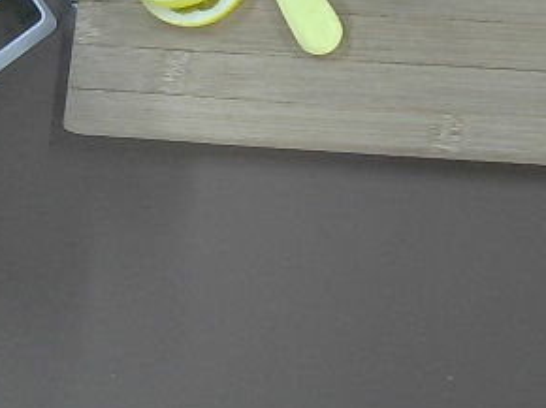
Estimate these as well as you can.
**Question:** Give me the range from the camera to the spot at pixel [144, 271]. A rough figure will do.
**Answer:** Around 44 cm.

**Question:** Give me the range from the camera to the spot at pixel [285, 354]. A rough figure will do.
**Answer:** Around 42 cm.

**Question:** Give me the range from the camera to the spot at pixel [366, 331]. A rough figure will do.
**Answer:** Around 42 cm.

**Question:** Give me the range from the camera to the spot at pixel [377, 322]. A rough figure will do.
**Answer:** Around 42 cm.

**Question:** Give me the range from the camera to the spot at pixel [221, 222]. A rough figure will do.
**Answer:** Around 43 cm.

